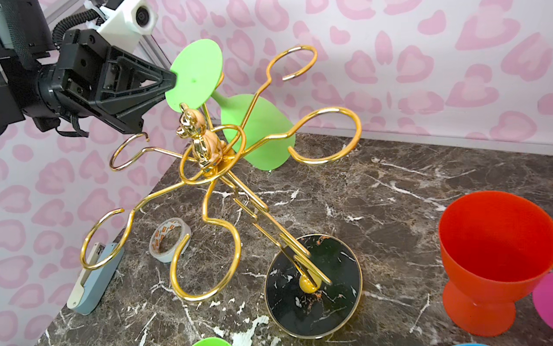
[INFO] more distant of the spot at [289, 345] / the spot at [319, 68]: the spot at [319, 68]
[INFO] depth excess of the spot at [318, 78] over the spot at [540, 53]: 8.4 inches
[INFO] the spot at [215, 211] camera depth: 25.6 inches
[INFO] depth to the spot at [96, 153]: 29.4 inches
[INFO] viewer distance to the spot at [232, 64]: 28.1 inches
[INFO] the spot at [289, 345] / the spot at [318, 78] distance: 18.2 inches
